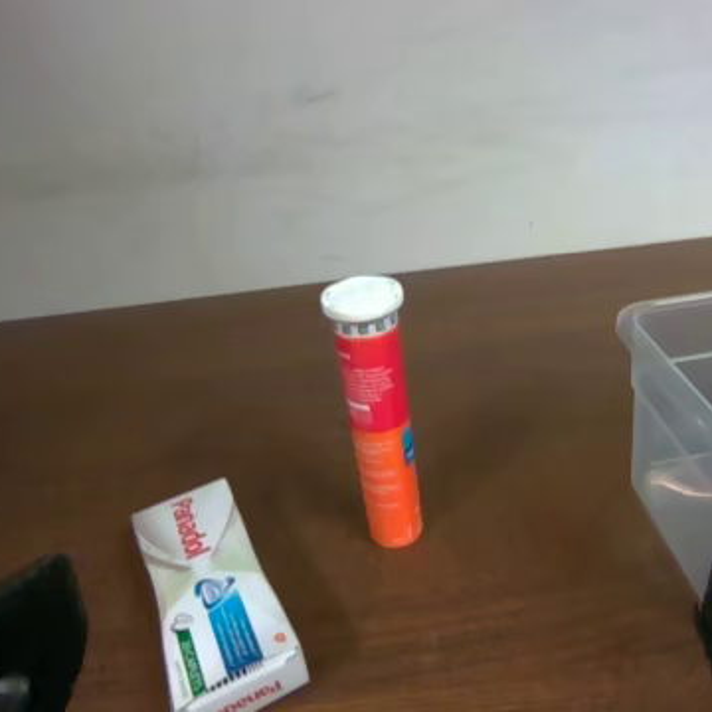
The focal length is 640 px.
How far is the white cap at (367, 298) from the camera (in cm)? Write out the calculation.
Physical span ≈ 3.4 cm
Edge pixels: (321, 298), (402, 298)
Span in the image = 402 - 321 = 81 px
Depth = focal length · physical span / span in the image = 640 · 3.4 / 81 = 26.9 cm
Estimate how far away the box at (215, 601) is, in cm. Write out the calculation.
Physical span ≈ 4.5 cm
Edge pixels: (160, 620), (267, 585)
Span in the image = √((267 - 160)² + (620 - 585)²) = 113 px
Depth = focal length · physical span / span in the image = 640 · 4.5 / 113 = 25.5 cm
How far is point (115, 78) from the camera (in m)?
0.542
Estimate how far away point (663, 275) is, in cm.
57.0
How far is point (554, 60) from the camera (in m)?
0.548
